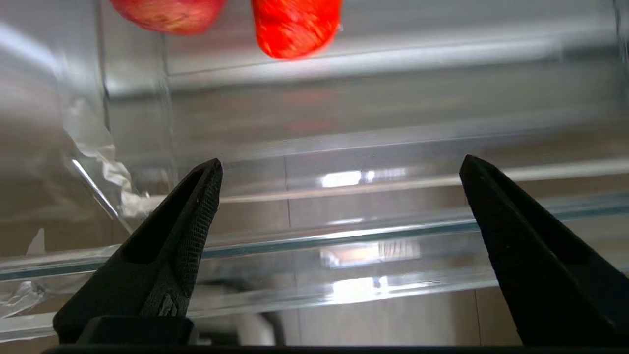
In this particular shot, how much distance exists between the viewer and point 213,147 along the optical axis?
0.970ft

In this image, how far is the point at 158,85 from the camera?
0.989 ft

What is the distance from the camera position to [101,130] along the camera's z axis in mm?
291

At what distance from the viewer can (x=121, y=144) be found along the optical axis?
11.78 inches
